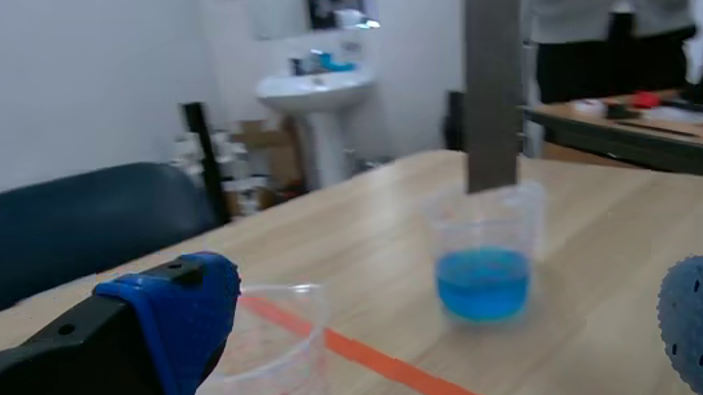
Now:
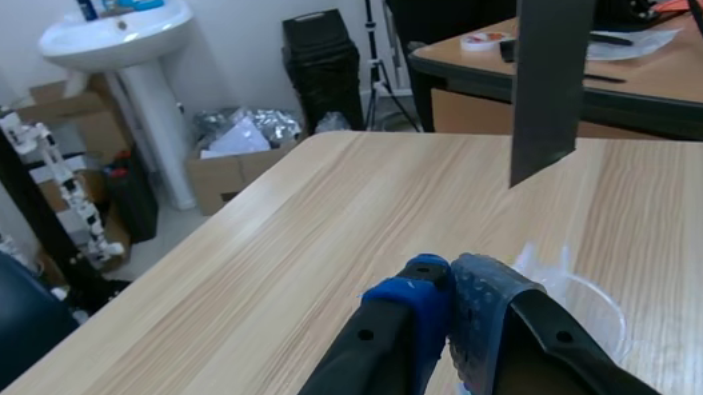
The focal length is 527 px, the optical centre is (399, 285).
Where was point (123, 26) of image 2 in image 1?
[318, 81]
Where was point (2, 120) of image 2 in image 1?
[212, 136]
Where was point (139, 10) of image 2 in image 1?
[333, 71]
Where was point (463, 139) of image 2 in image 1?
[539, 163]
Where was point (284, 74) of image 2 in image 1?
[441, 136]
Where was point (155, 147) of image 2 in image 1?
[320, 180]
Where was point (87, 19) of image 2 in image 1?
[294, 74]
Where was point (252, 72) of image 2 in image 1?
[414, 132]
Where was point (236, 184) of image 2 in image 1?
hidden
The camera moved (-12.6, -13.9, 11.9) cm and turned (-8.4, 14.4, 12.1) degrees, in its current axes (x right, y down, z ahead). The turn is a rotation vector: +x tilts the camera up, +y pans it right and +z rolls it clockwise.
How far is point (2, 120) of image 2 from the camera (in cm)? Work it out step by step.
In image 1: (212, 136)
Lens distortion: small
Corrected for the turn = (212, 136) rotated by (8.4, -14.4, -12.1) degrees = (-15, 87)
Disparity in y = 87 − 120 = -33 px
Pixels from centre = 87 − 285 = -198 px
Depth = (focal length × move down − pixels from centre × move ahead) ÷ disparity = (527 × (-13.9) − (-198) × 11.9) ÷ (-33) = (-7325.3 − (-2356.2)) ÷ (-33) = -4969.1 ÷ (-33) = 150.6 cm
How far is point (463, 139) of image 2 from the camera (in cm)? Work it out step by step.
In image 1: (539, 163)
Lens distortion: small
Corrected for the turn = (539, 163) rotated by (8.4, -14.4, -12.1) degrees = (370, 69)
Disparity in x = 370 − 463 = -93 px
Pixels from centre = 370 − 399 = -29 px
Depth = (focal length × move right − pixels from centre × move ahead) ÷ disparity = (527 × (-12.6) − (-29) × 11.9) ÷ (-93) = (-6640.2 − (-345.1)) ÷ (-93) = -6295.1 ÷ (-93) = 67.7 cm
